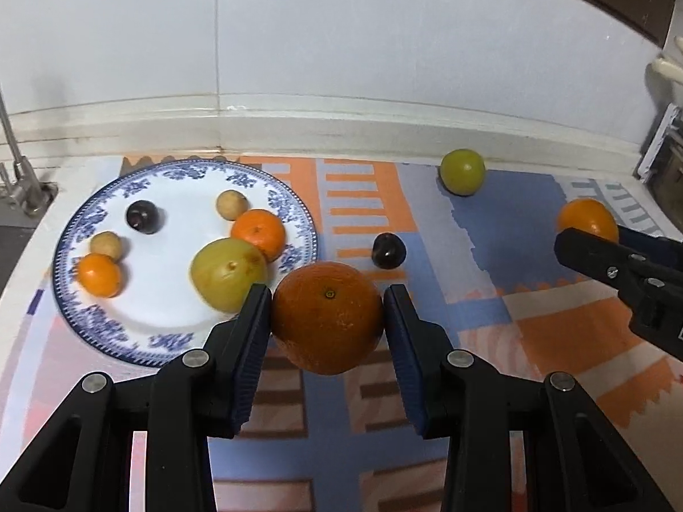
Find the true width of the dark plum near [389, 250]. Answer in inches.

Approx. 1 in

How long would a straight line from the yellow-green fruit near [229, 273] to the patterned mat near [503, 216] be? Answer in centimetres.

Approx. 28 cm

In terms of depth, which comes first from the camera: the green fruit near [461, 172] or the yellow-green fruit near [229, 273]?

The yellow-green fruit

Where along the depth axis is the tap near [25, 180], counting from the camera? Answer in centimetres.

Approx. 27 cm

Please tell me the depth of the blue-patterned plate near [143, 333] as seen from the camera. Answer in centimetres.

Approx. 19 cm

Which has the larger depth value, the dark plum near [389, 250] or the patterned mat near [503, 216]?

The patterned mat

